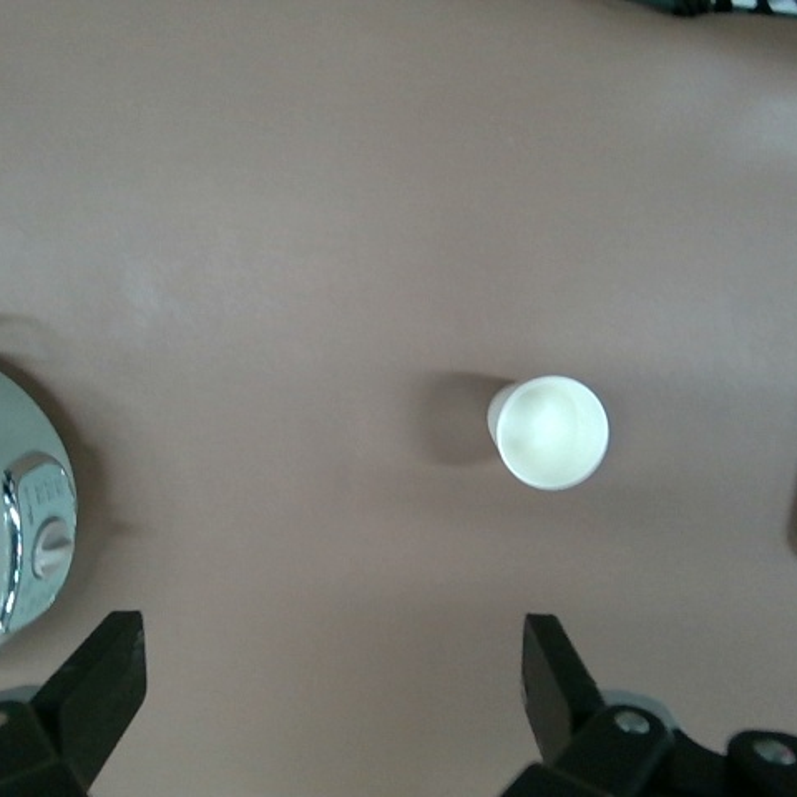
**Report fingertip-to-cup at column 547, row 422 range. Report lengths in inches.**
About 13.1 inches from the cup at column 547, row 422.

